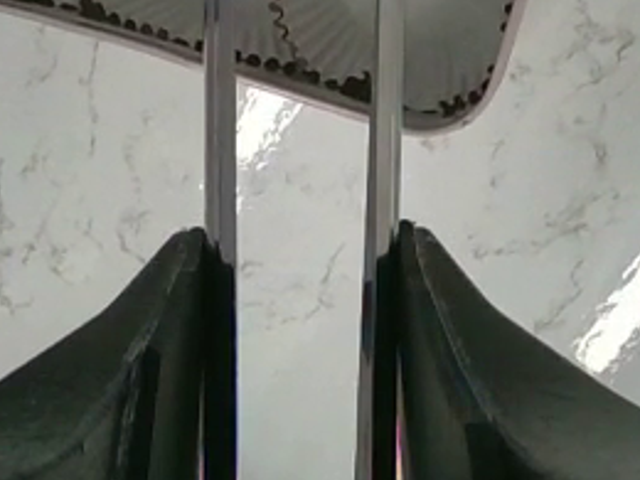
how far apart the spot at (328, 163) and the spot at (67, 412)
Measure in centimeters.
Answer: 22.7 cm
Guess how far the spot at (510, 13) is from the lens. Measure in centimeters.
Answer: 23.2 cm
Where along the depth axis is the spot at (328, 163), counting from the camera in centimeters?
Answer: 30.5 cm
